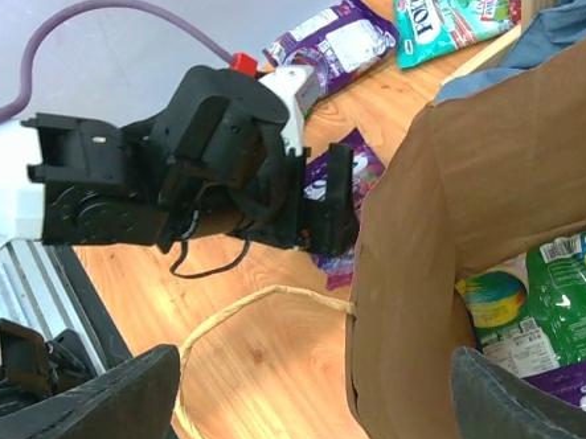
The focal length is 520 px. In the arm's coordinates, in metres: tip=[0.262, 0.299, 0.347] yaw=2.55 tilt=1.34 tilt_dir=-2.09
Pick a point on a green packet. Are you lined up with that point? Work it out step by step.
Green packet: at (577, 307)
Where the gripper would land if it went straight down: (371, 416)
Offset right in the picture ≈ 0.125 m
Offset up in the picture ≈ 0.122 m
Picture right, in the arm's axes = (cos(yaw), sin(yaw)) = (cos(2.55), sin(2.55)) = (-0.830, 0.558)
Picture up, in the arm's axes = (-sin(yaw), cos(yaw)) = (-0.558, -0.830)
Move = offset right × picture right + offset up × picture up = 0.125 × (-0.830, 0.558) + 0.122 × (-0.558, -0.830) = (-0.172, -0.032) m
New position = tip + move = (0.262, 0.299) + (-0.172, -0.032) = (0.090, 0.267) m
Distance to move = √((-0.172)² + (-0.032)²) = 0.175 m
Lined up (within 0.02 m)? 0.175 ≥ 0.02, so no
